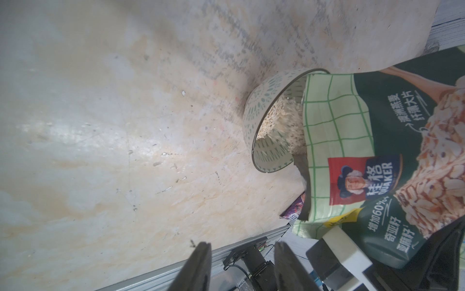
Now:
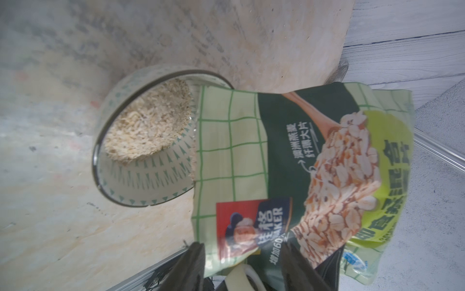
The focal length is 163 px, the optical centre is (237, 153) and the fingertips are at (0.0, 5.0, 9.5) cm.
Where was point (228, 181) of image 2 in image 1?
[336, 143]
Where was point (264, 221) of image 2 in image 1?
[373, 173]
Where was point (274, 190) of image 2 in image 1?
[380, 149]
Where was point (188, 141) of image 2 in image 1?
[292, 122]
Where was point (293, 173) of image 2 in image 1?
[400, 135]
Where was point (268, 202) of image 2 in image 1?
[376, 159]
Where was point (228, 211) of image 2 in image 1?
[338, 164]
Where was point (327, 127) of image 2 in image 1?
[437, 91]
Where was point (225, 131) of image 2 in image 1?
[326, 108]
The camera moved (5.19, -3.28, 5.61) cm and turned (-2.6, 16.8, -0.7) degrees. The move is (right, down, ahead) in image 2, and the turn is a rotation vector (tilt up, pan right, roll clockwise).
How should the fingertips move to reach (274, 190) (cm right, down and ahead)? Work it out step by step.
Same point in image 1: (380, 149)
Lens distortion: small
Without the rotation = (380, 149) rotated by (2.6, -16.8, 0.7) degrees = (311, 144)
Disparity in y = 144 - 190 = -46 px
Pixels from centre = 144 - 153 = -9 px
Depth = (focal length * move down - pixels from centre * move ahead) / disparity = (163 * (-3.28) - (-9) * 5.61) / (-46) = (-534.64 - (-50.49)) / (-46) = -484.15 / (-46) = 10.5 cm
Right of the camera ~ 2.4 cm
Down from the camera ~ 2.2 cm
From the fingertips = (right, down, depth) - fingertips = (2.4, 2.2, 10.5) - (0.0, 5.0, 9.5) = (2.4, -2.8, 1.0) cm
Between the fingers? no
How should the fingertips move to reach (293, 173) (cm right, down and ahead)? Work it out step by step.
Same point in image 1: (400, 135)
Lens distortion: small
Without the rotation = (400, 135) rotated by (2.6, -16.8, 0.7) degrees = (325, 133)
Disparity in y = 133 - 173 = -40 px
Pixels from centre = 133 - 153 = -20 px
Depth = (focal length * move down - pixels from centre * move ahead) / disparity = (163 * (-3.28) - (-20) * 5.61) / (-40) = (-534.64 - (-112.2)) / (-40) = -422.44 / (-40) = 10.6 cm
Right of the camera = (x - centre x) * depth / focal length = (293 - 237) * 10.6 / 163 = 3.6 cm
Down from the camera = (y - centre y) * depth / focal length = (173 - 153) * 10.6 / 163 = 1.3 cm
From the fingertips = (right, down, depth) - fingertips = (3.6, 1.3, 10.6) - (0.0, 5.0, 9.5) = (3.6, -3.7, 1.1) cm
Between the fingers? no
